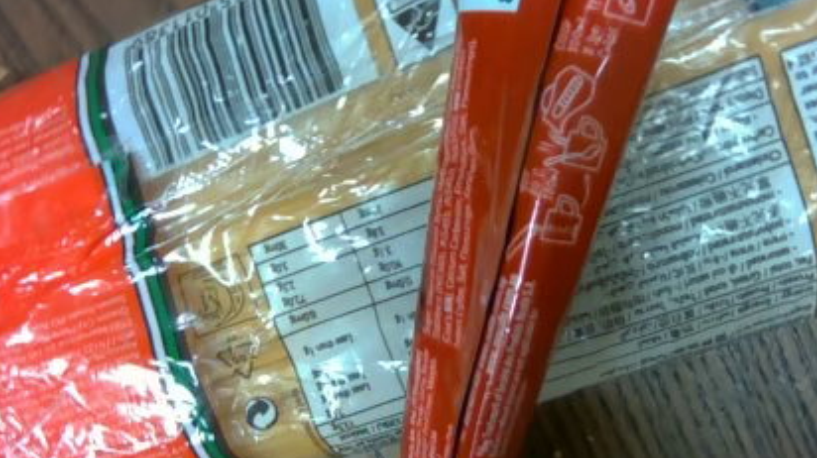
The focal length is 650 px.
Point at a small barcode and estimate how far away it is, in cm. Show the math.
Pixel: (234, 68)
Edge pixels: (132, 113), (321, 25)
Size in the image = √((321 − 132)² + (113 − 25)²) = 208 px
Actual size ≈ 3.4 cm
Distance = focal length × actual size ÷ size in the image = 650 × 3.4 ÷ 208 = 10.6 cm
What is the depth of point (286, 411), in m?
0.10
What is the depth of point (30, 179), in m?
0.11
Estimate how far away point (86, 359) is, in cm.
10.6
